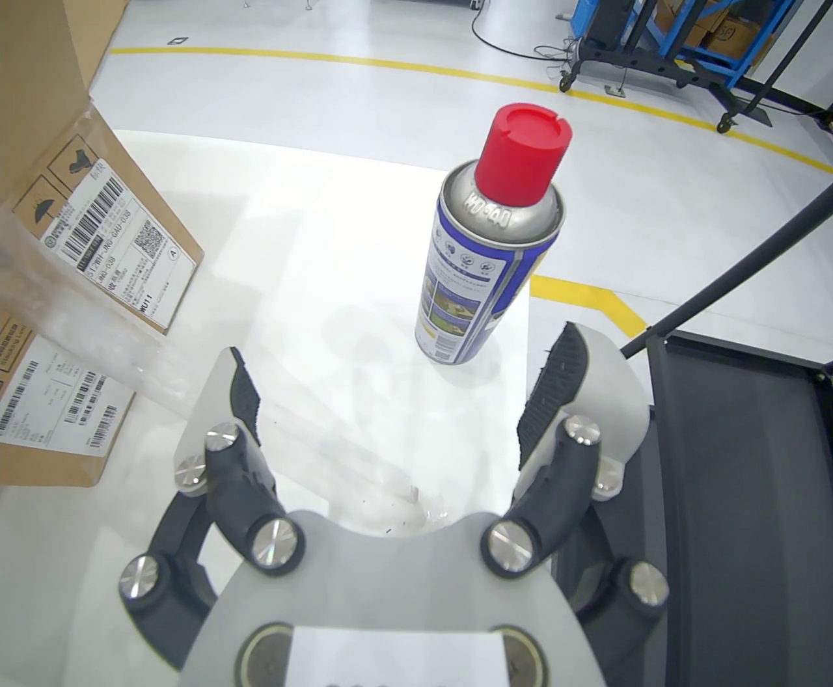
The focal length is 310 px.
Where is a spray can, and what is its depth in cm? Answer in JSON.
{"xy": [498, 218], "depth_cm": 13.9}
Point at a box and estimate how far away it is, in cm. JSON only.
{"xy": [70, 182], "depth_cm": 18.1}
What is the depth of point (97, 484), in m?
0.232
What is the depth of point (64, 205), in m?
0.182
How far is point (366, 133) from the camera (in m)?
1.534
